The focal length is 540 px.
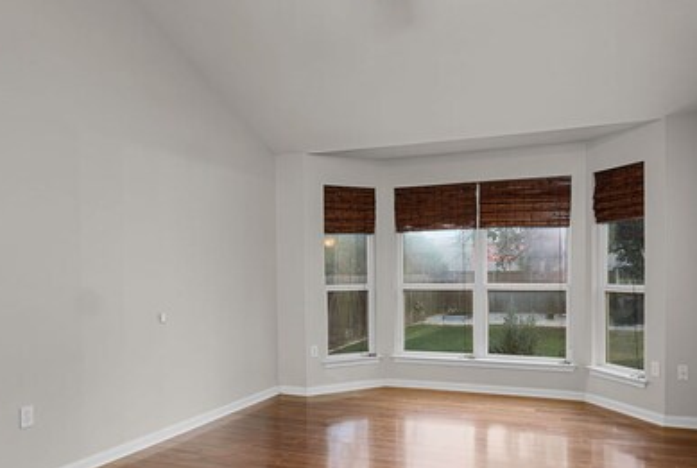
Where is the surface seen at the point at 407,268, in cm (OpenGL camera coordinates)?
(63, -37, -564)

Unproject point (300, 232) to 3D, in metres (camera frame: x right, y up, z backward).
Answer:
(-0.44, 0.00, -5.35)

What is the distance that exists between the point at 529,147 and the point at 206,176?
288 centimetres

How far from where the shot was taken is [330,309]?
5463mm

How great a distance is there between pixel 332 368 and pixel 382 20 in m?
3.19

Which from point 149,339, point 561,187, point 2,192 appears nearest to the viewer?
point 2,192

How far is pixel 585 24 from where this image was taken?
3.47m

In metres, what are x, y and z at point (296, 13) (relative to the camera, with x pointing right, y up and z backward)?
(-0.33, 1.48, -3.90)

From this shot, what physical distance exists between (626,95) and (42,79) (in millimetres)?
3821

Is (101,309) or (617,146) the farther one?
(617,146)

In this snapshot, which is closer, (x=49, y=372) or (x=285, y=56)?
(x=49, y=372)

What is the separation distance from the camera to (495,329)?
5201mm

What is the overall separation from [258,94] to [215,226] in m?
1.16

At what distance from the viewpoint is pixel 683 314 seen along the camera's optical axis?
3.83 m

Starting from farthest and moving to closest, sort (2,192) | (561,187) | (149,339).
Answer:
(561,187)
(149,339)
(2,192)

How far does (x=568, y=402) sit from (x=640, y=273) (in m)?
1.32

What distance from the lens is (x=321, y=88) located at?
4.56 m

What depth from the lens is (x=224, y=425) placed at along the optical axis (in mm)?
4357

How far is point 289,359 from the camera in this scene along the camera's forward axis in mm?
5333

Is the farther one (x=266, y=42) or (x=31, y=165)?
(x=266, y=42)

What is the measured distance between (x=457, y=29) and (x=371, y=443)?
2.90 meters

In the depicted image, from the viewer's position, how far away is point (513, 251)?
5164mm

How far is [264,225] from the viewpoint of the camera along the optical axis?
5.29m
